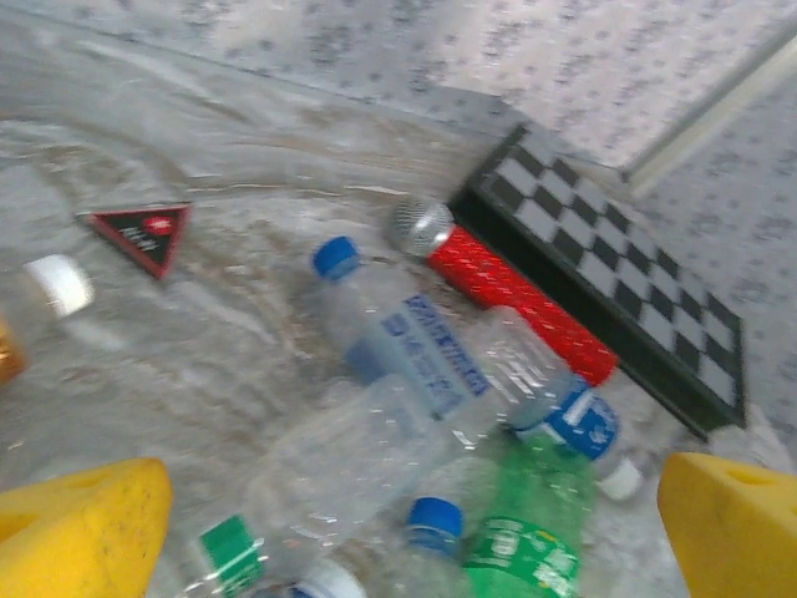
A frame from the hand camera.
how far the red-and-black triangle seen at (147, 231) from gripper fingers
0.279 meters
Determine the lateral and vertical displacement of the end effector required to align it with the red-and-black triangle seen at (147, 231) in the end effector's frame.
0.166 meters left / 0.021 meters down
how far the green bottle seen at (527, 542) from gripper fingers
0.207 meters
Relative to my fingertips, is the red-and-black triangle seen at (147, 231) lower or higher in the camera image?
higher
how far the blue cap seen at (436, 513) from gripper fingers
0.194 meters
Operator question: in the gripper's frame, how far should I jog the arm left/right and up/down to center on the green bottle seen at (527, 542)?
0.064 meters right / 0.161 meters down
